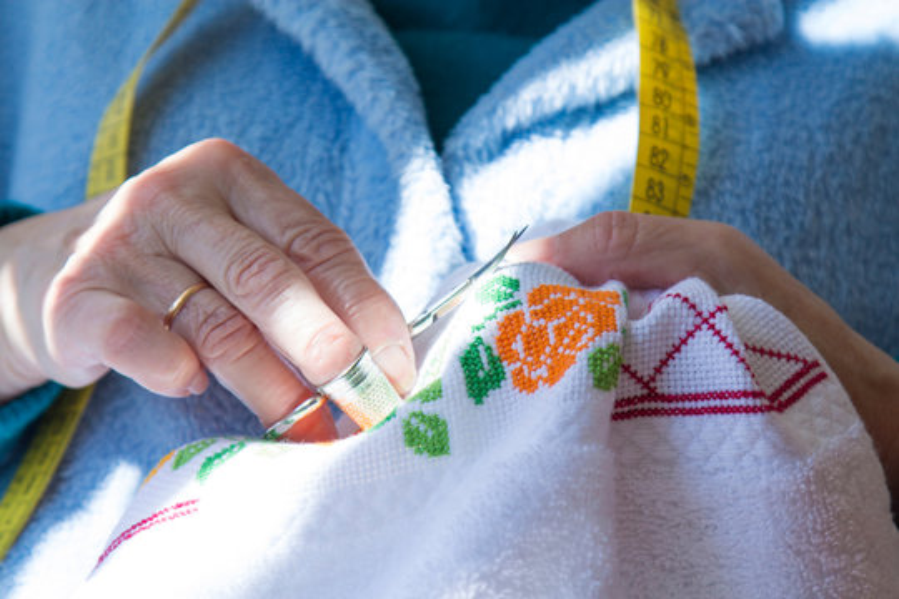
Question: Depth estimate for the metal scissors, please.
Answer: roughly 0.337 m

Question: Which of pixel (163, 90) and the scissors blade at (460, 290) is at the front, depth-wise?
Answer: the scissors blade at (460, 290)

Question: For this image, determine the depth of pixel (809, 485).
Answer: roughly 0.303 m

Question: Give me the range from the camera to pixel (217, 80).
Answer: roughly 0.461 m

